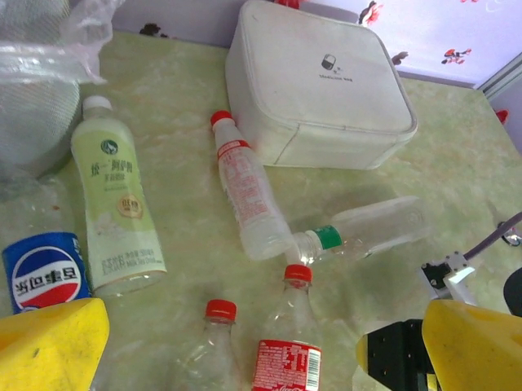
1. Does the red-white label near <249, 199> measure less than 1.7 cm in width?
No.
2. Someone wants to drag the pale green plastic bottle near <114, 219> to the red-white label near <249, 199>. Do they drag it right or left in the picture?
Right.
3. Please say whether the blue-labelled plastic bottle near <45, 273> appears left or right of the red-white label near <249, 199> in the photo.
Left.
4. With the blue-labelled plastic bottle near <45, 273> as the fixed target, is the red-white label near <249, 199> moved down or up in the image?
Down.
